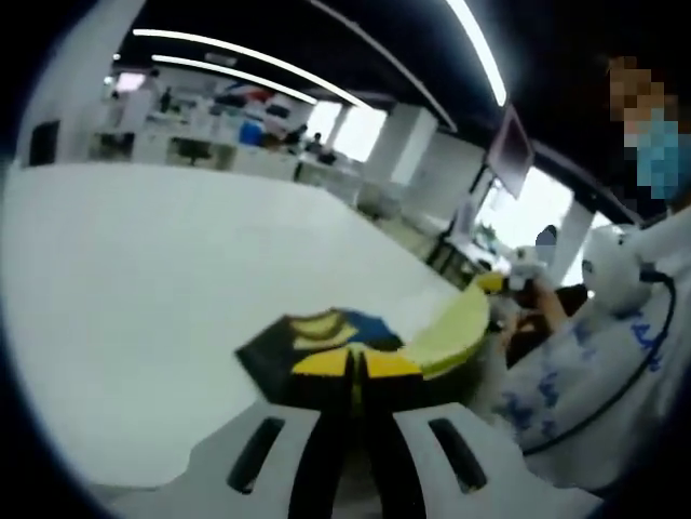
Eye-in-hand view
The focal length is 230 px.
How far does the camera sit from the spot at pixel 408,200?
It's 504.4 cm away.
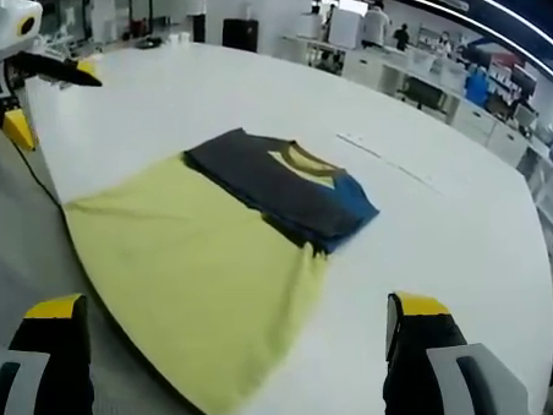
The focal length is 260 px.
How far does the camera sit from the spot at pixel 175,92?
It's 70.5 cm away.
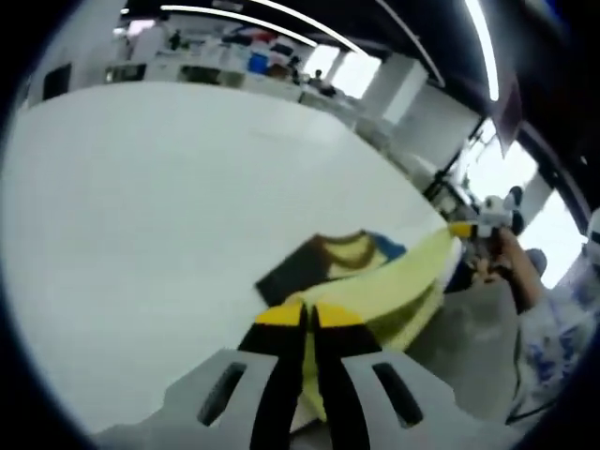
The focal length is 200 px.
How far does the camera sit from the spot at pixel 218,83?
It's 233.9 cm away.
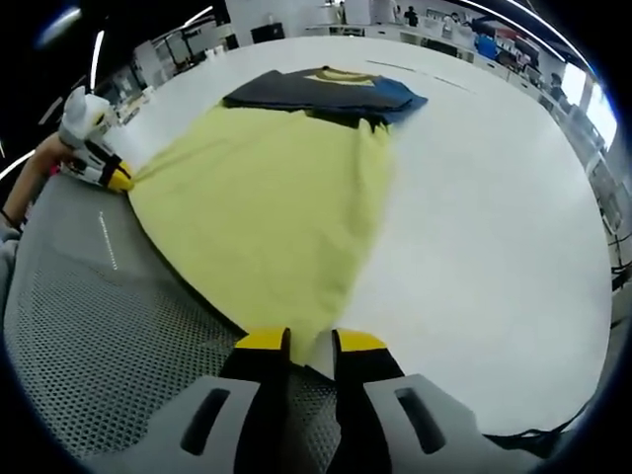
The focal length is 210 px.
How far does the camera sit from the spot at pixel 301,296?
It's 12.7 cm away.
